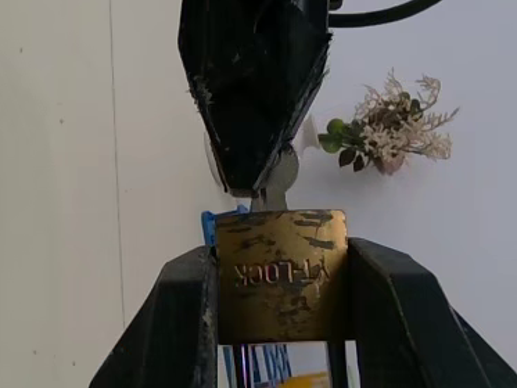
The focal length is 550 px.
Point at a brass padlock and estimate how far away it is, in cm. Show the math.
Location: (282, 259)
Opposite edges: (281, 212), (284, 341)
Size in the image = sqrt((284 - 281)^2 + (341 - 212)^2) = 129 px
Real size ≈ 2.3 cm
Depth = focal length * real size / size in the image = 550 * 2.3 / 129 = 9.8 cm
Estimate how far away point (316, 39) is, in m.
0.090
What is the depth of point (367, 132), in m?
0.740
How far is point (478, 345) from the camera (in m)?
0.069
